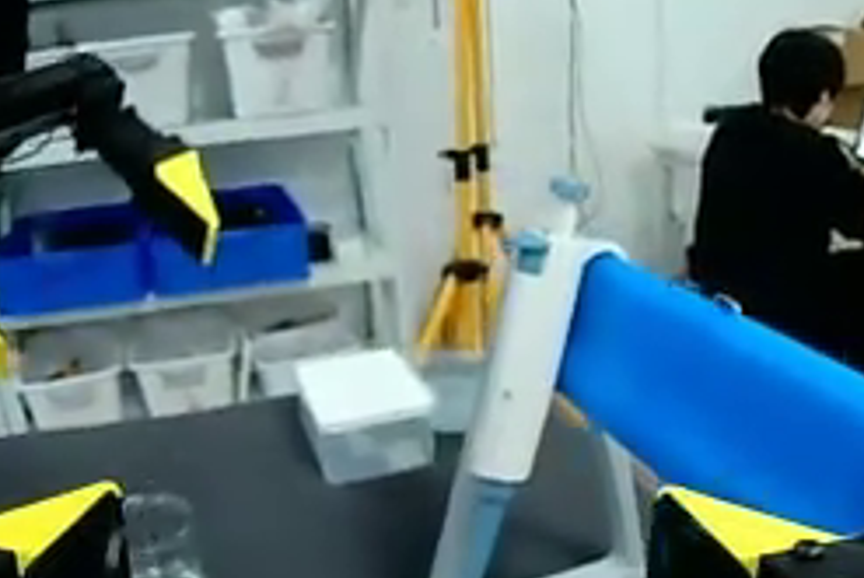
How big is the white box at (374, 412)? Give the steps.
Actual span ≈ 10.8 cm
Opposite edges: (307, 426), (430, 402)
Span in the image = √((430 - 307)² + (426 - 402)²) = 125 px
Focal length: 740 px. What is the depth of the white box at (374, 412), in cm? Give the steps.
Distance = focal length × actual span / span in the image = 740 × 10.8 / 125 = 63.9 cm
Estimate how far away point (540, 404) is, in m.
0.33
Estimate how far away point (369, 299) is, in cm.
253.4
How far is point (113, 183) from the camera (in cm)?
225.7
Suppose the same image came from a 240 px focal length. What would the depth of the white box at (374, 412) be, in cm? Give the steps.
Distance = focal length × actual span / span in the image = 240 × 10.8 / 125 = 20.7 cm
